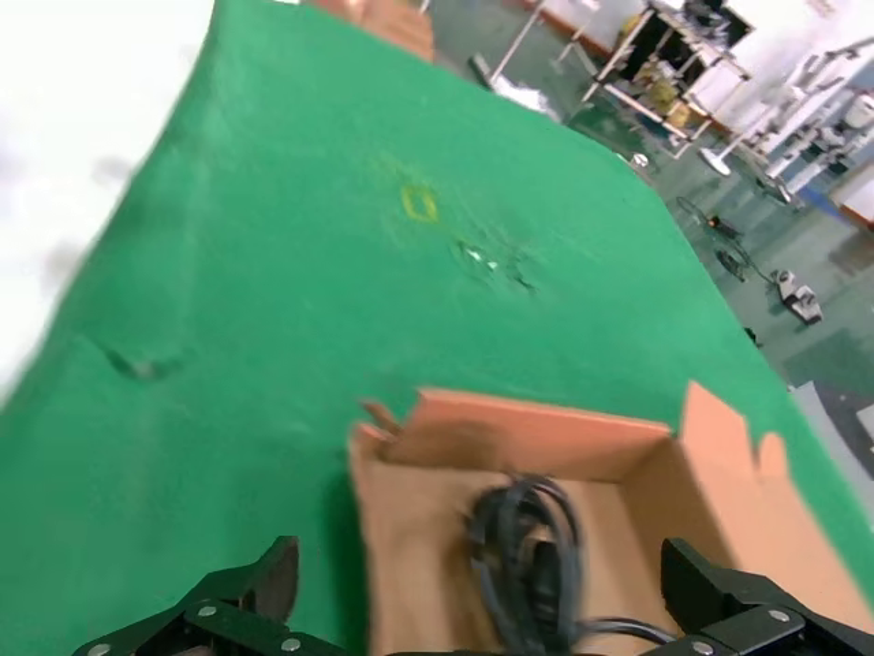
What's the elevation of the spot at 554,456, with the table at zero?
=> Around 2.1 centimeters.
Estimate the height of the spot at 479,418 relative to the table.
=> Around 4.6 centimeters.
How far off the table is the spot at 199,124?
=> Around 2.6 centimeters.
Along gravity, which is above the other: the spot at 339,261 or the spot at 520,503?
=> The spot at 520,503.
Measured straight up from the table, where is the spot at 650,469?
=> Around 2.8 centimeters.
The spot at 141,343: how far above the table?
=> Around 2.1 centimeters.
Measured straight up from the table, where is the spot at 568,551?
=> Around 3.8 centimeters.
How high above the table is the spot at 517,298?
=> Around 0.0 centimeters.
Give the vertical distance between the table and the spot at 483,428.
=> Around 3.8 centimeters.
